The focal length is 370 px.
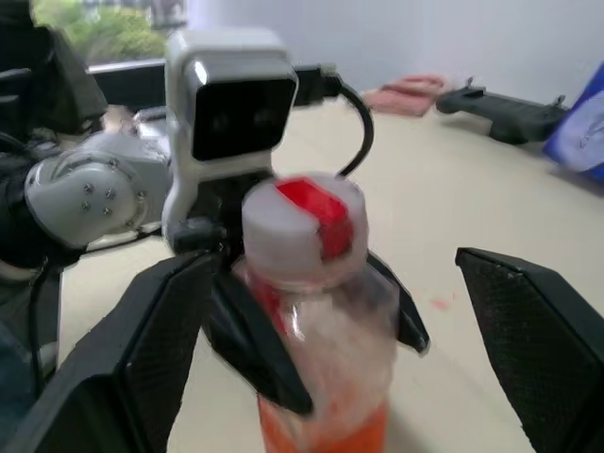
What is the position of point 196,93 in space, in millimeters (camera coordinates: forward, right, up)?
(133, -36, 49)

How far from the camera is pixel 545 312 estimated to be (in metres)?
0.068

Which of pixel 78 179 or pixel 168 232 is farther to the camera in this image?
pixel 78 179

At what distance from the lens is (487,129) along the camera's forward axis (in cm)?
66.0

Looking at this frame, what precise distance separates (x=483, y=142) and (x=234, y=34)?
1.915ft

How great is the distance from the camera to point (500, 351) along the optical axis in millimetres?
82

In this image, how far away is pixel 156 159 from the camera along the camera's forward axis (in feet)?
0.762

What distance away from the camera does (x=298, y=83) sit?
0.165m

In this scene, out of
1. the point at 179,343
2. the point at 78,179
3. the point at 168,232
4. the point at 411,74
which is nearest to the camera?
the point at 179,343

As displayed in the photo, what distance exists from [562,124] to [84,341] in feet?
1.929

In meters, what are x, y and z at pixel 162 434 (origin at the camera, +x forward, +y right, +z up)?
(0.069, -0.025, -0.038)

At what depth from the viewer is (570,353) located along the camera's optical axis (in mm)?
62

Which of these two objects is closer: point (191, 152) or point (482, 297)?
point (482, 297)

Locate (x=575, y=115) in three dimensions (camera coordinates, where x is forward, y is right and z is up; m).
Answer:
(0.469, 0.353, 0.145)

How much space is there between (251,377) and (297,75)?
12.7 centimetres

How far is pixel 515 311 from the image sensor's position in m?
0.077

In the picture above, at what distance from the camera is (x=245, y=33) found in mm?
152

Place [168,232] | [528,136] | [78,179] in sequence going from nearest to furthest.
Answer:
[168,232] < [78,179] < [528,136]

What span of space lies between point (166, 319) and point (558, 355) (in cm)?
7.1

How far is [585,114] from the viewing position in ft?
1.506

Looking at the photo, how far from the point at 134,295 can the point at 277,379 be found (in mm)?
61

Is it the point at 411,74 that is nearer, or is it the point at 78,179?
the point at 78,179

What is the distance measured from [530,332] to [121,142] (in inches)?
9.45
